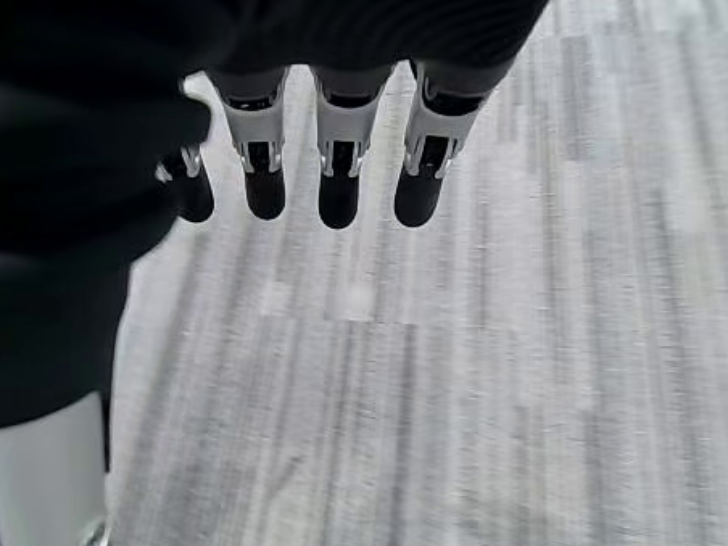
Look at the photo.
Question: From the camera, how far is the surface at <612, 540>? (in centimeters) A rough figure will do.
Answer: 47 cm

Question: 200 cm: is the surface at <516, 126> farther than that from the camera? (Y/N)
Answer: N

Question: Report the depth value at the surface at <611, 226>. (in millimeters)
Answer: 628 mm

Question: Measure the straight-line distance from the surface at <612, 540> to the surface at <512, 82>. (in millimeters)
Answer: 562 mm

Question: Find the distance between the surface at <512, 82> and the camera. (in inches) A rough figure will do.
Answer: 29 in

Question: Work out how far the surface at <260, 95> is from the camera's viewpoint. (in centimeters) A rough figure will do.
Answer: 13 cm

